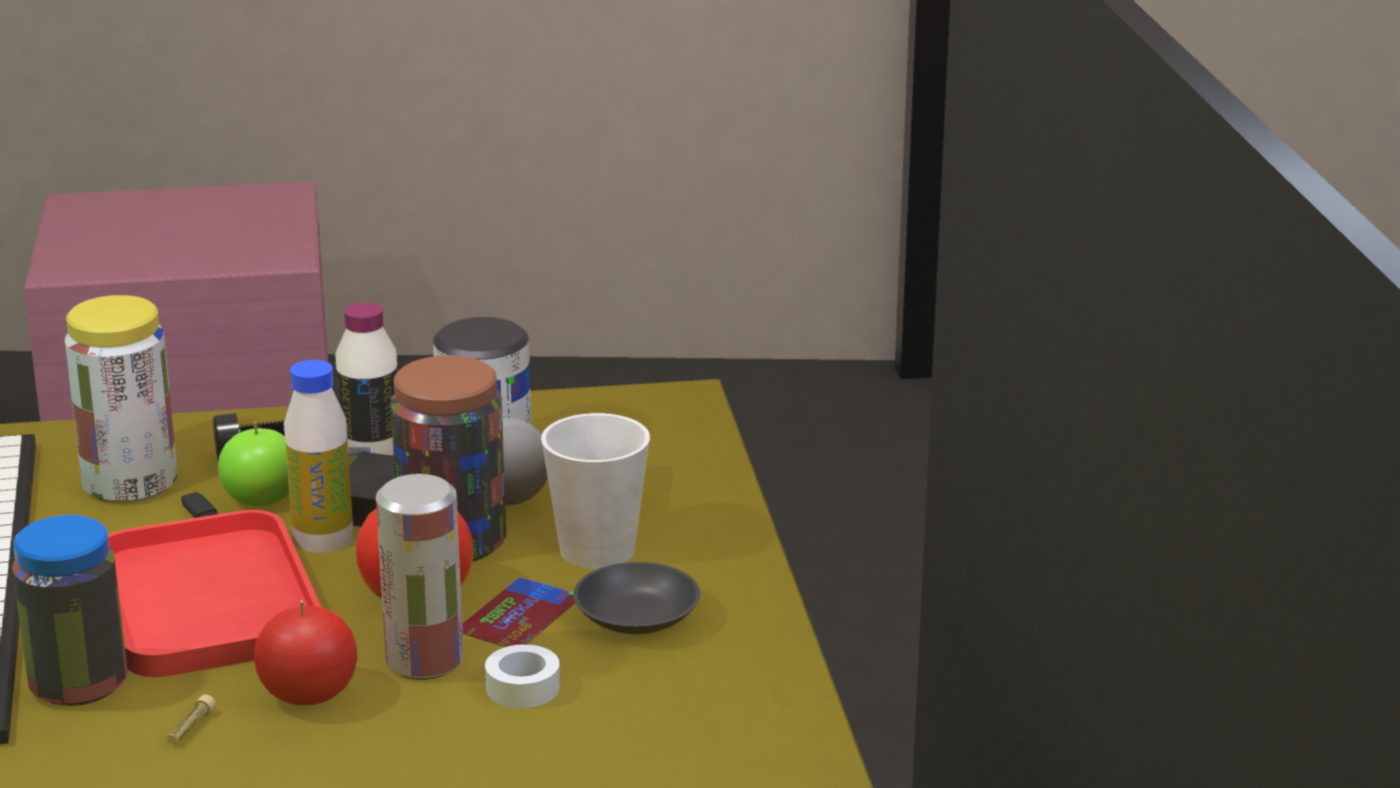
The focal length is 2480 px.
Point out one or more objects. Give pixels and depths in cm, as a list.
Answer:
- tray (204, 589): 178.8 cm
- can (420, 576): 164.6 cm

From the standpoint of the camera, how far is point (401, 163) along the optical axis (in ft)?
13.823

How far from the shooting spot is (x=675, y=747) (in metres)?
1.613

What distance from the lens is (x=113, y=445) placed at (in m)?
1.883

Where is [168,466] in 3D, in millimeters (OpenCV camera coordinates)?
(-410, 56, 1918)

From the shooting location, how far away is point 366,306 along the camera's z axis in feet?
6.419

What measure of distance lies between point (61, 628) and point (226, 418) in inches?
14.43

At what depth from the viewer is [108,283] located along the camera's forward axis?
317.7cm

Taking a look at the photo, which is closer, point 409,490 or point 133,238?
point 409,490

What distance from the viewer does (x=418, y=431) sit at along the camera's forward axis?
1777 mm

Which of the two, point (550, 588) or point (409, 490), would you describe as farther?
point (550, 588)

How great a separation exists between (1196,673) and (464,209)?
2.859 metres

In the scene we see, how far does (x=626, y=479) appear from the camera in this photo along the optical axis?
70.47 inches

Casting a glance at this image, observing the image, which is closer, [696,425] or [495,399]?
[495,399]

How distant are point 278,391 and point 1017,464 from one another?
5.224 feet

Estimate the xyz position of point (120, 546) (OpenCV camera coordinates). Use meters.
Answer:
(-0.428, 0.113, 1.837)

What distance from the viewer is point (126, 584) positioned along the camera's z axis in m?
1.794

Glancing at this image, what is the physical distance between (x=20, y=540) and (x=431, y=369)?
330 millimetres
